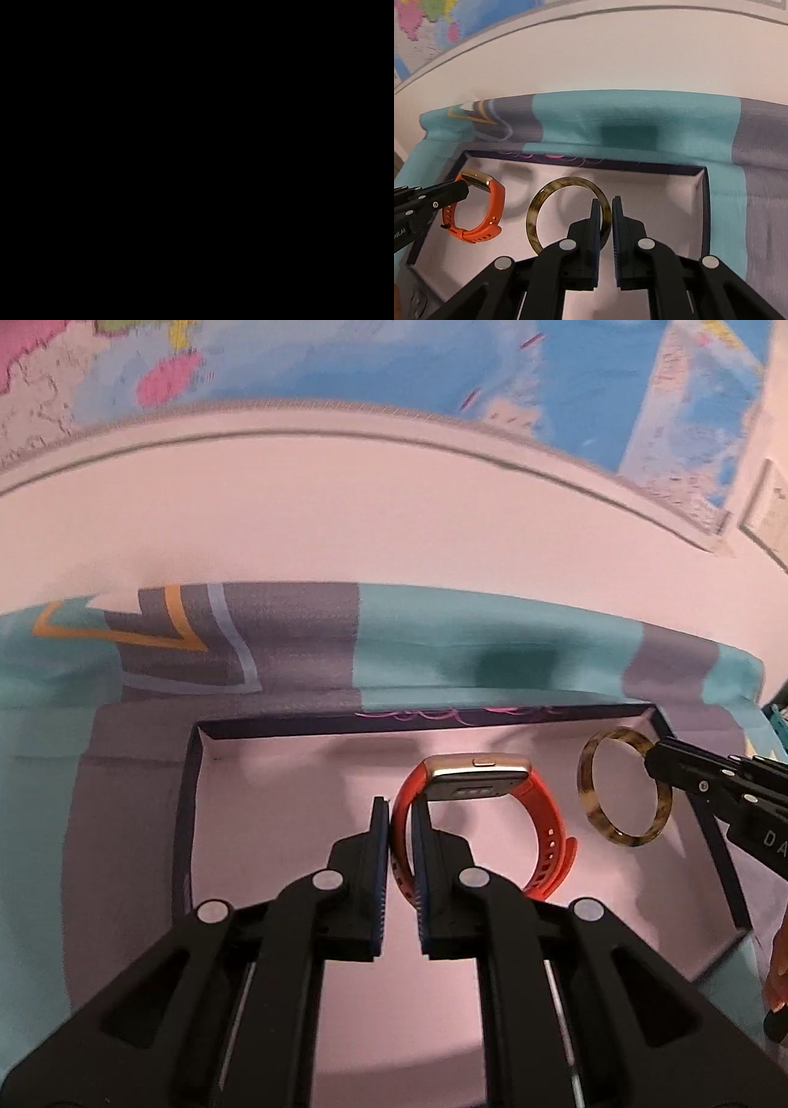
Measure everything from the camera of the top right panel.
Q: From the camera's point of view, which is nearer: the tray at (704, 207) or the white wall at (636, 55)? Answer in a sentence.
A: Weighing the tray at (704, 207) against the white wall at (636, 55) for camera distance, the nearer is the tray.
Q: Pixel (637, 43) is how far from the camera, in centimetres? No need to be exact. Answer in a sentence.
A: Pixel (637, 43) lies at roughly 18 centimetres from the camera.
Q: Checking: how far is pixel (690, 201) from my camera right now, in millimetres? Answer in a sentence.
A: Relative to the camera, pixel (690, 201) sits at a depth of 167 millimetres.
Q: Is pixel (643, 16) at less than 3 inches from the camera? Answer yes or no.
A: no
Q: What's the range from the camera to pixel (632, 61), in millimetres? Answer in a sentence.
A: Measured from the camera, pixel (632, 61) is 197 millimetres away.
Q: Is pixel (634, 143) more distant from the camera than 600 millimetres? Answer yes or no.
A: no
